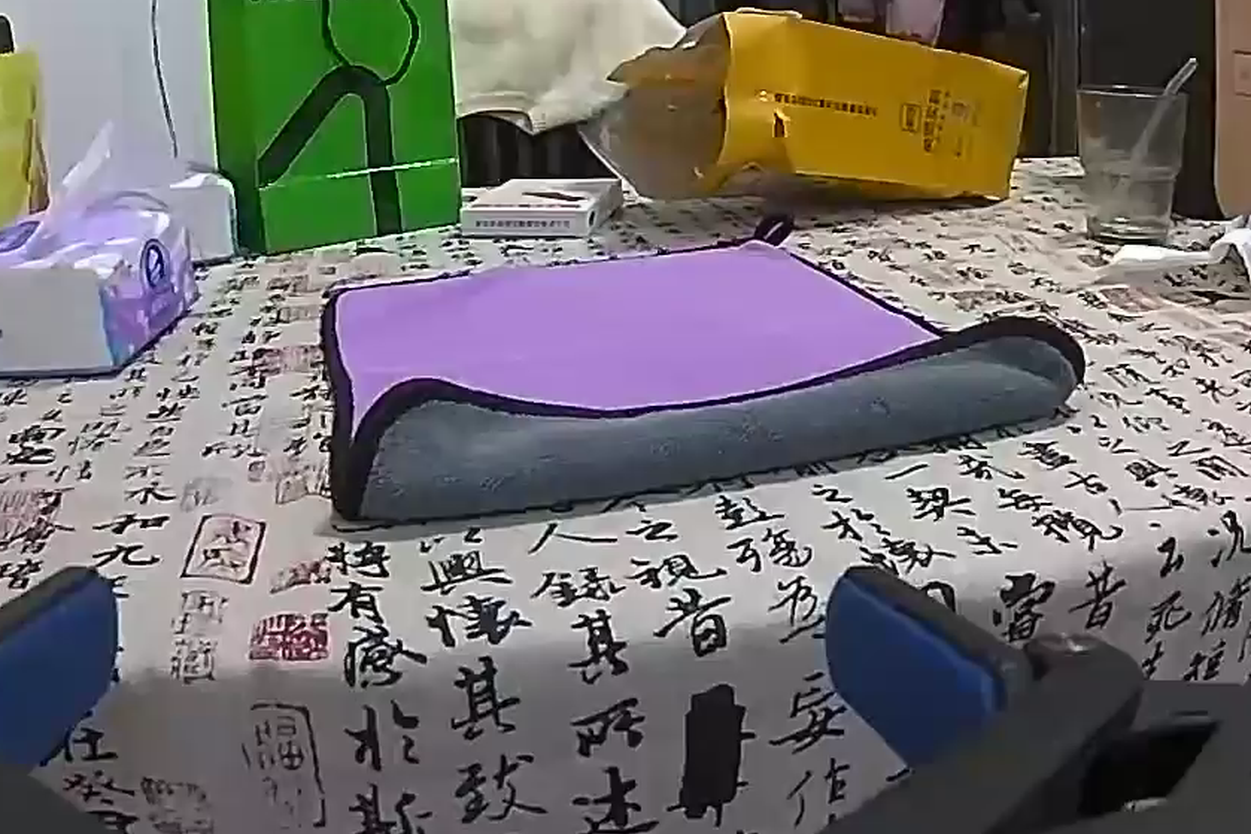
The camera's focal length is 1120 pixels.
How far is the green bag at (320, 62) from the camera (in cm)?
87.6
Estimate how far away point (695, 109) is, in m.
0.763
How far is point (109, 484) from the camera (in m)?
0.408
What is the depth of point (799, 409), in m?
0.394
